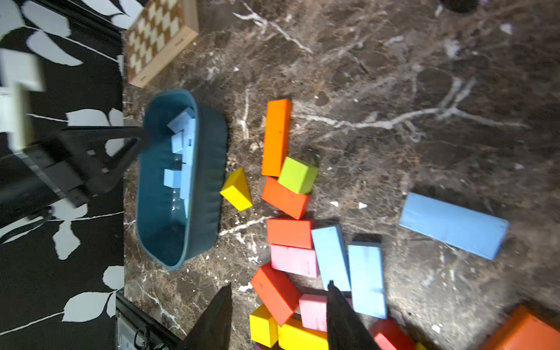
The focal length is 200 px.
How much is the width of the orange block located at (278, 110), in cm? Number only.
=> 3.1
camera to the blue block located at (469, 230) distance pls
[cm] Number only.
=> 14.6
